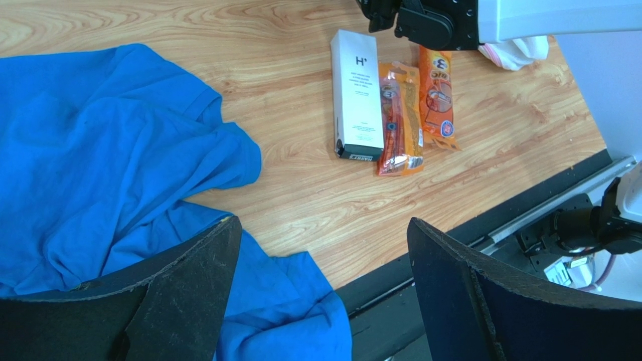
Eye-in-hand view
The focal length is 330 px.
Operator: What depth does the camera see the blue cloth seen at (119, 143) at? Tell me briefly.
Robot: Roughly 31.1 cm.
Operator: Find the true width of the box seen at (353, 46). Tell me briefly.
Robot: Just about 6.0 cm.
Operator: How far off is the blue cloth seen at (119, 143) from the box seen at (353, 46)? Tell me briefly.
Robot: Close to 30.3 cm.
